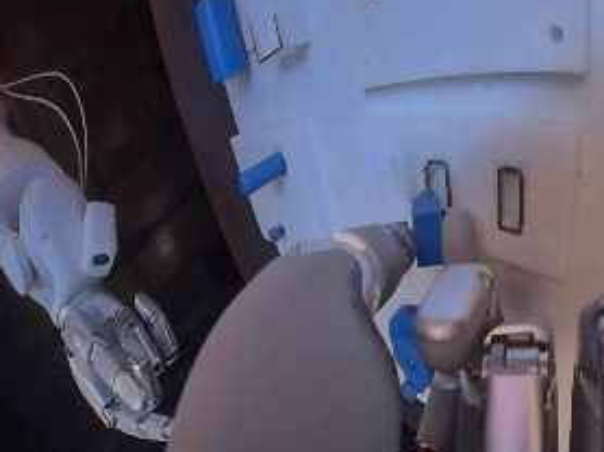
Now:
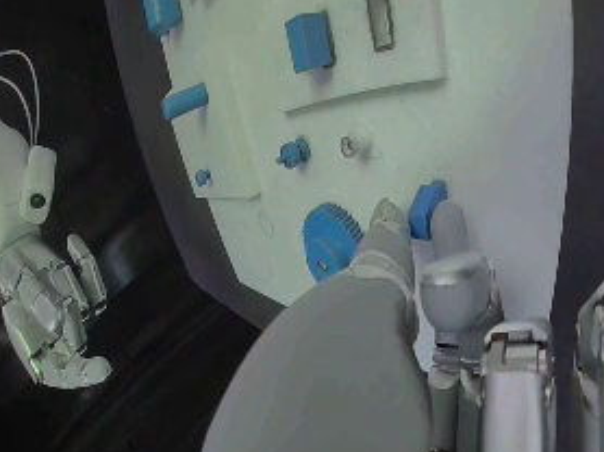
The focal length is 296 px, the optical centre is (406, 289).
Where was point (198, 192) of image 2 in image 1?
[269, 240]
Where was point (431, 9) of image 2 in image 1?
[566, 216]
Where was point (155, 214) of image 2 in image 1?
[203, 204]
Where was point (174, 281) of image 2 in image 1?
[221, 269]
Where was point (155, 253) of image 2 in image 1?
[203, 241]
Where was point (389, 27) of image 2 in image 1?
[520, 215]
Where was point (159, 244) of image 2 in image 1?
[207, 233]
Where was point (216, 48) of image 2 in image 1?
[295, 122]
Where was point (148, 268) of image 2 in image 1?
[196, 256]
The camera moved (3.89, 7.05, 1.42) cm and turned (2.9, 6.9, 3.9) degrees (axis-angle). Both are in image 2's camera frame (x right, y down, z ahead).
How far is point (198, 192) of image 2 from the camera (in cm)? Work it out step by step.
Same point in image 1: (269, 240)
Lens distortion: too large to triangulate
Depth by eye ≈ 28.9 cm
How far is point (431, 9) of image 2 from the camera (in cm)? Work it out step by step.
Same point in image 1: (566, 216)
Lens distortion: too large to triangulate
Depth by eye ≈ 10.1 cm
